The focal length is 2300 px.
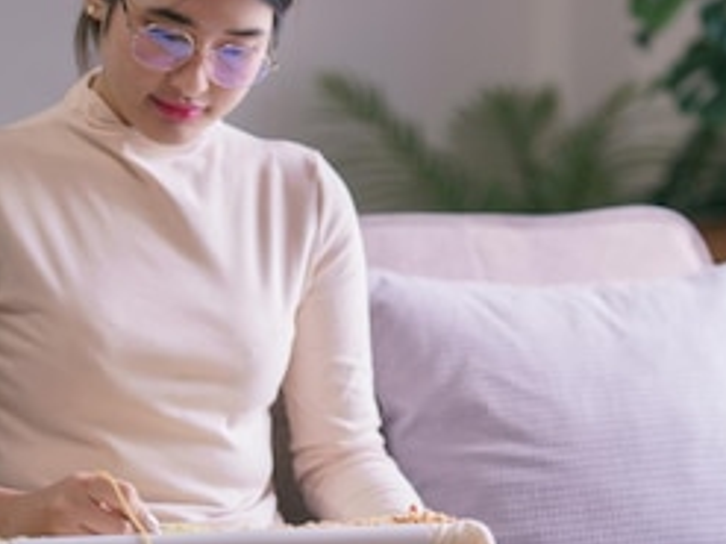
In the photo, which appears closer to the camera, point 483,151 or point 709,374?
point 709,374

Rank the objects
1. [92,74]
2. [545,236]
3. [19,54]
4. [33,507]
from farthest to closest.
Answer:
[19,54]
[545,236]
[92,74]
[33,507]

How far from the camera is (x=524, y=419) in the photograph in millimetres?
2316

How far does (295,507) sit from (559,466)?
0.91 feet

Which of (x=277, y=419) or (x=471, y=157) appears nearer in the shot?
(x=277, y=419)

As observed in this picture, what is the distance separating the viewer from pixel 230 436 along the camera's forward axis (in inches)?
80.0

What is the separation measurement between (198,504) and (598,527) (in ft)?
1.55

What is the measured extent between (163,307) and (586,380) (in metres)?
0.52

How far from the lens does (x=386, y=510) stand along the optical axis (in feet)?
6.69

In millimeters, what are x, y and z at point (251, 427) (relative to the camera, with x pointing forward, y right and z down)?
(2069, -99, 139)

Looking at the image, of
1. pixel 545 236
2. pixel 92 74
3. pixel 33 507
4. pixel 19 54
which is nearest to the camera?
pixel 33 507

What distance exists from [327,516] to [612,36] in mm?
2327

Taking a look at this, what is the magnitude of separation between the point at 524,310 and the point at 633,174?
5.85 ft

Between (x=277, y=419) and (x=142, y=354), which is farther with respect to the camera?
(x=277, y=419)

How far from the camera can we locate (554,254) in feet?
8.60

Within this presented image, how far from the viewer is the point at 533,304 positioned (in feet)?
7.96

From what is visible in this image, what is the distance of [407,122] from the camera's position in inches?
164

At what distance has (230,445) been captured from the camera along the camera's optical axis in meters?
2.04

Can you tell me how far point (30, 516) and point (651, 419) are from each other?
2.62 ft

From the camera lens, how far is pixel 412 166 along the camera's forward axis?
4.07 meters

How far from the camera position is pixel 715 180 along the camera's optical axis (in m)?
3.90

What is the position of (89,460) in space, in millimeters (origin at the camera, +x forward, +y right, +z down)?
(1972, -230, 159)

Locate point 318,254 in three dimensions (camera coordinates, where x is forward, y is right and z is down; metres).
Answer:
(2.16, -0.04, -0.02)
